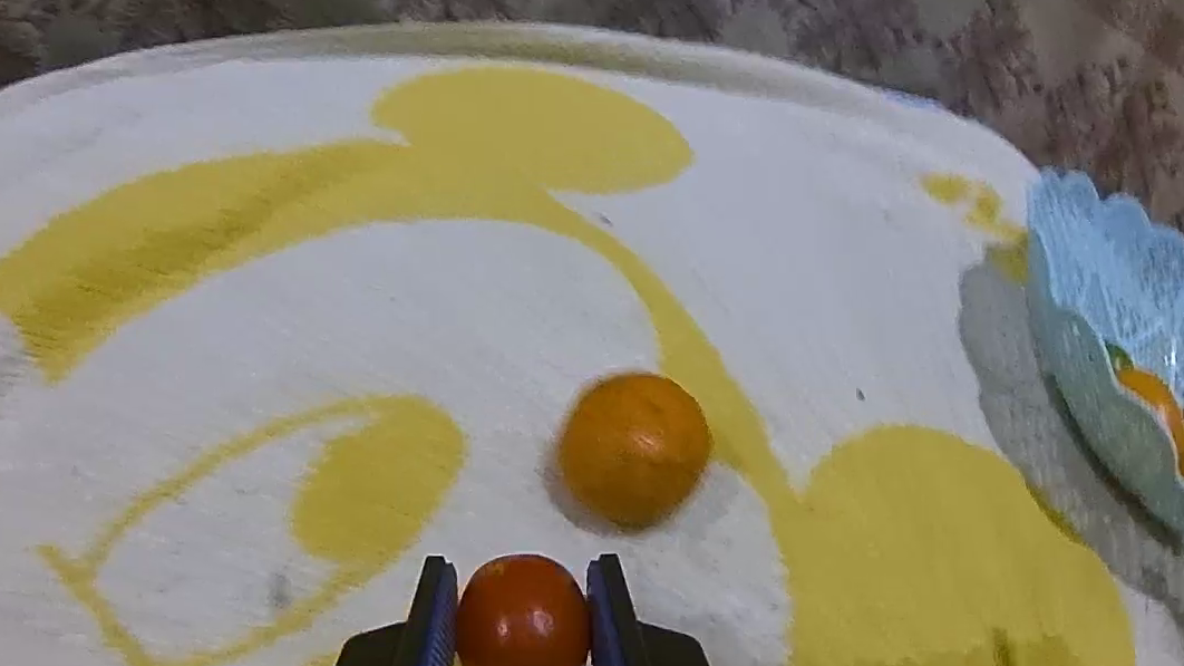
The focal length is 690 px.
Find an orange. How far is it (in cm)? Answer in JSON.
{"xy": [633, 447], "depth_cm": 16.2}
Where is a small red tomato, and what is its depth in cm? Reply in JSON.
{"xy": [524, 626], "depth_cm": 10.8}
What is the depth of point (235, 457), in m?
0.176
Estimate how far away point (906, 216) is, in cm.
28.8
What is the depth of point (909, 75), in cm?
46.8
